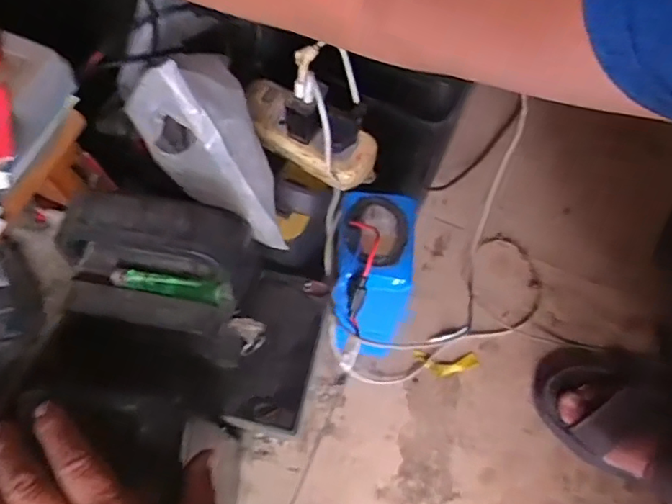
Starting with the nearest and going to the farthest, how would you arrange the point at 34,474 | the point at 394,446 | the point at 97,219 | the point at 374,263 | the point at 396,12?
the point at 396,12, the point at 34,474, the point at 97,219, the point at 374,263, the point at 394,446

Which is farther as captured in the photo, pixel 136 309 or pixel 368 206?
pixel 368 206

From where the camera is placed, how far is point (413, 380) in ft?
2.342

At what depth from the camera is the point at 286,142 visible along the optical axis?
0.516 m

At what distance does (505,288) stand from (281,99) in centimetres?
41.2

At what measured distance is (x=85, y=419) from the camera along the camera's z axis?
318 millimetres

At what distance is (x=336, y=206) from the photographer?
1.772 ft

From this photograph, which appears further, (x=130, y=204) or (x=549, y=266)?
(x=549, y=266)

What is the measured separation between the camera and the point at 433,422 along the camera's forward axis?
27.51 inches

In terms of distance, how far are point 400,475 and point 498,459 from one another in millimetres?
124

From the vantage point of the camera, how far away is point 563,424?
0.678 meters

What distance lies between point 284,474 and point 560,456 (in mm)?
336

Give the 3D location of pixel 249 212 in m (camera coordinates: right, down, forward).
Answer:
(-0.067, -0.031, 0.428)

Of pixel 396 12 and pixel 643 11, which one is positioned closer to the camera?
pixel 643 11

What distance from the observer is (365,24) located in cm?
25.9

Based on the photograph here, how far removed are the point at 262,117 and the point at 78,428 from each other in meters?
0.321

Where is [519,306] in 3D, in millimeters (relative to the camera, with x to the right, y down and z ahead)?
(248, 73, 758)

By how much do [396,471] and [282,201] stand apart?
0.374 metres

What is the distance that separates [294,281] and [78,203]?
238 millimetres

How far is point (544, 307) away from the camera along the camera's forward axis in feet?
2.516

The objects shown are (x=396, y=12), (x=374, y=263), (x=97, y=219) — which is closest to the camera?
(x=396, y=12)

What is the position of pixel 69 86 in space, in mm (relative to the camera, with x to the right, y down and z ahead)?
(-192, -119, 393)

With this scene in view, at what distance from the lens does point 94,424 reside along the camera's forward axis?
31.8 centimetres
